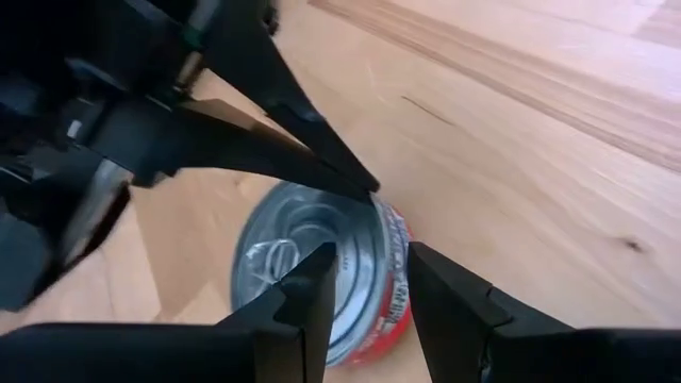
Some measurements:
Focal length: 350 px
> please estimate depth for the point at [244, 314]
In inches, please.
2.4 in.
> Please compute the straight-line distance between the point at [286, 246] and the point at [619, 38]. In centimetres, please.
Just about 16.5 cm.
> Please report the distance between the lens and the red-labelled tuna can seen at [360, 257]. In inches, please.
5.0 in or so.
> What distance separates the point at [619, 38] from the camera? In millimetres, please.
145 mm, roughly.
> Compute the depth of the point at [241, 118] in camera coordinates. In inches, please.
4.6 in.
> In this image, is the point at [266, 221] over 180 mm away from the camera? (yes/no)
no
